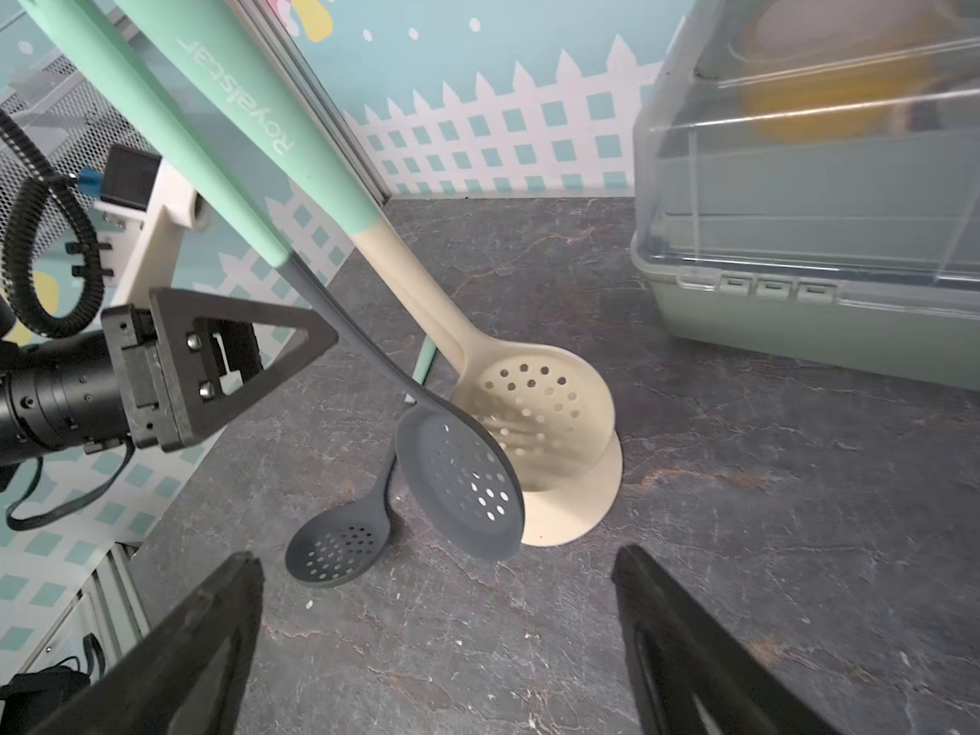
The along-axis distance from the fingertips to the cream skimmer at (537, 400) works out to 16.6 centimetres.
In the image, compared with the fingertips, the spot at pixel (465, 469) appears higher.
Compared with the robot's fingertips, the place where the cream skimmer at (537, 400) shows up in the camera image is higher.
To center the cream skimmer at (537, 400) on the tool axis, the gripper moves 6.4 centimetres right and 6.1 centimetres down.
